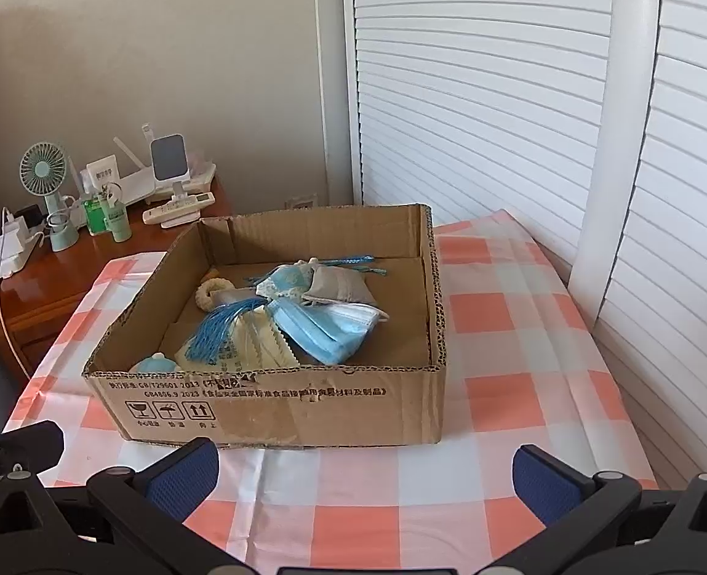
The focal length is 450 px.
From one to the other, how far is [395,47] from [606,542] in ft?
2.83

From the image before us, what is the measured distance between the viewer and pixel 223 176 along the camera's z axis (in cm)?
105.4

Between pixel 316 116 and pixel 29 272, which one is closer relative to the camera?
pixel 29 272

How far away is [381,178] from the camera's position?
99.5 cm

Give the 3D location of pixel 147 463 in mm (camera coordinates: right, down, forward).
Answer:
(-161, 132, 311)

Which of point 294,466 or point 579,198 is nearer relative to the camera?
point 294,466

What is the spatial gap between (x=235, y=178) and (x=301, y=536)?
94.8cm

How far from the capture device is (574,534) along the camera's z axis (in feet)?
0.20

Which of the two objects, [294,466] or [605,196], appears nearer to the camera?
[294,466]

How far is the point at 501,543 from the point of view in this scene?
24.0 cm

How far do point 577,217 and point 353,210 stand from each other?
0.839ft

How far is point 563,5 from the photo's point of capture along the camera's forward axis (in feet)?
1.28

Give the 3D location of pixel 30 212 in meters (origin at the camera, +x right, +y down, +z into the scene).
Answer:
(-0.680, -0.179, 0.787)

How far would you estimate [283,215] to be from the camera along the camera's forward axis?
48.3 centimetres

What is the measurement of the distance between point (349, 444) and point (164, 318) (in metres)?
0.22

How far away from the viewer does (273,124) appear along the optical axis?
1031mm

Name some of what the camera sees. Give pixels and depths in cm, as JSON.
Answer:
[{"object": "cardboard box", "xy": [285, 415], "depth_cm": 29.1}]

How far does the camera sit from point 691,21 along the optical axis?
23.5cm
